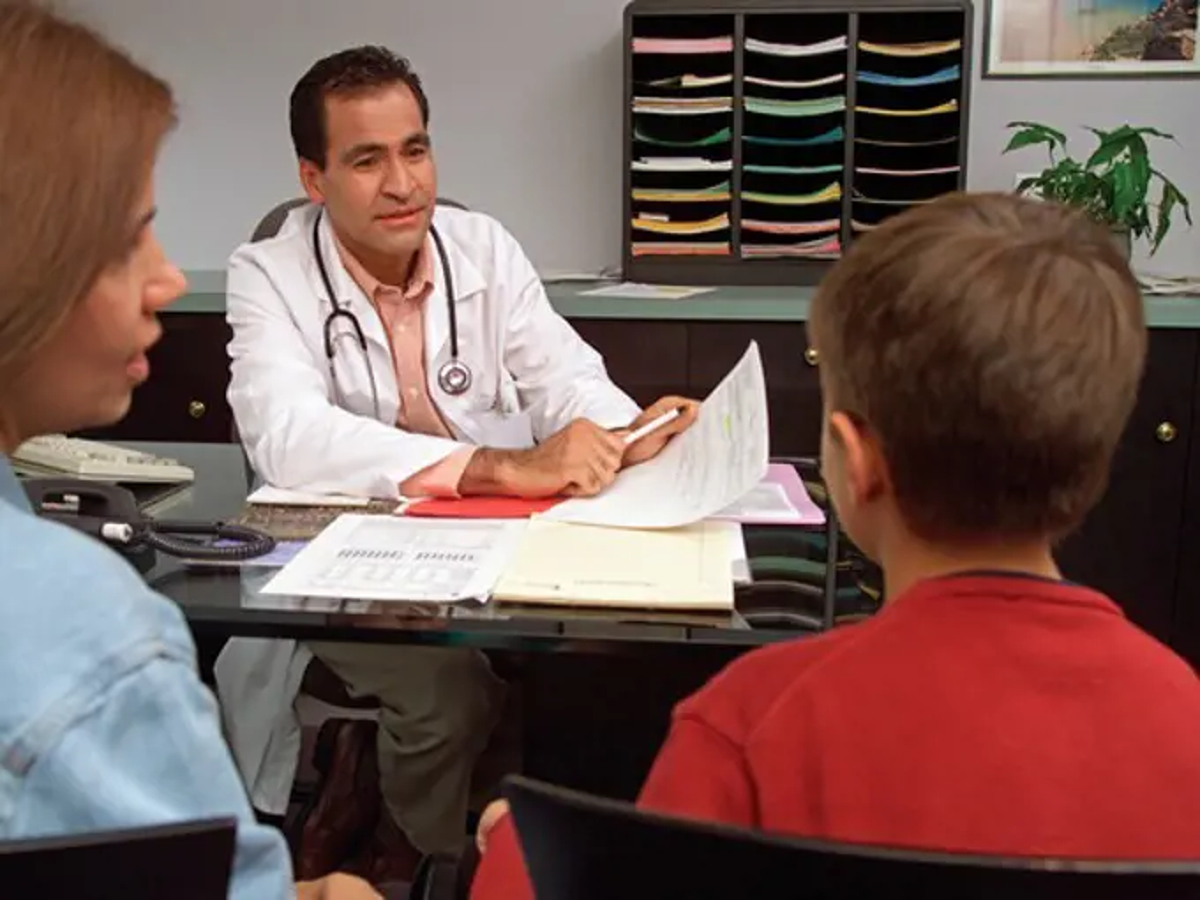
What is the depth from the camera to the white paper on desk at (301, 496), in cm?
147.1
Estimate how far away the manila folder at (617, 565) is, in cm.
119.2
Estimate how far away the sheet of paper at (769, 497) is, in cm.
143.4
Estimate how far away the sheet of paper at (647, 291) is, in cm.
275.8
